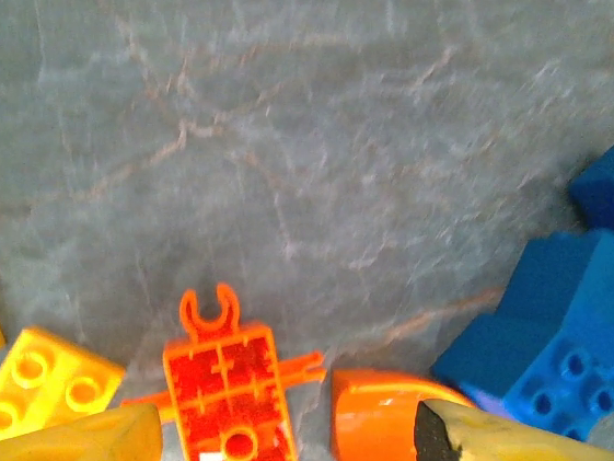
(1) If every pixel's x is replaced by image width minus x, does the orange arch then sit to the right or left of the yellow brick near (x=37, y=383)?
Solution: left
(2) If this shot were printed on clear film and looked at from the front, would the orange arch appear on the right or left of the yellow brick near (x=37, y=383)?
Solution: right
